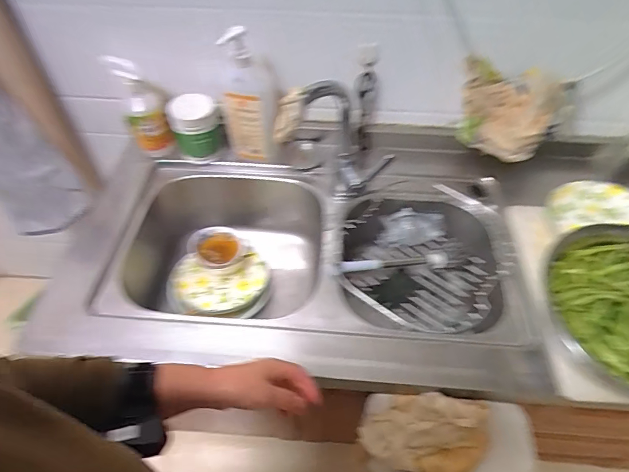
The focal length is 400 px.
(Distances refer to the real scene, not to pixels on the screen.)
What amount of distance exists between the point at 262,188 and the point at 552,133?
2.031 feet

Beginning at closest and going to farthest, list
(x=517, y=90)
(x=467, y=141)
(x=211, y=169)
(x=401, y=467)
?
(x=401, y=467) < (x=517, y=90) < (x=467, y=141) < (x=211, y=169)

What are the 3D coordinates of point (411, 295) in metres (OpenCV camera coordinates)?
(0.191, 0.118, 0.785)

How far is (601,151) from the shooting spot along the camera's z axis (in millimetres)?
871

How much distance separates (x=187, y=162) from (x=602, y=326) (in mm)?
825

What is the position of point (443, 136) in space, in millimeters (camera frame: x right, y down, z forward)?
(286, -222, 889)

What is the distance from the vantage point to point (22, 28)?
80.0 centimetres

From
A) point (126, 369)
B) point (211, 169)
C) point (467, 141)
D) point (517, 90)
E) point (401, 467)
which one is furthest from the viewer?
point (211, 169)

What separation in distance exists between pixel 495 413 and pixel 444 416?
0.130 meters

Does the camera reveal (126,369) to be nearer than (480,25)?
Yes

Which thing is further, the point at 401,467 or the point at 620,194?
the point at 620,194

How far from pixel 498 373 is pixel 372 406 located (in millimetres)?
203

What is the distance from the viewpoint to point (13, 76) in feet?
2.971

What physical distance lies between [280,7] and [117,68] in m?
0.344

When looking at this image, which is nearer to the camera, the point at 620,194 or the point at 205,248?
the point at 620,194

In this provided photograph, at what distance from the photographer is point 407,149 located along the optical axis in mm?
912

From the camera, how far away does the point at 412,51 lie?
2.497 ft

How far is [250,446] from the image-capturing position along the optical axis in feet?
4.164

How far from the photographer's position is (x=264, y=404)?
43.9 cm

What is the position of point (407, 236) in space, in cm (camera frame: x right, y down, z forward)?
(19.4, 0.2, 83.9)

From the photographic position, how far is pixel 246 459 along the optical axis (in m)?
1.255

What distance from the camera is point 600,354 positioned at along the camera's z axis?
54.1 cm

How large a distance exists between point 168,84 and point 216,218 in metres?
0.334
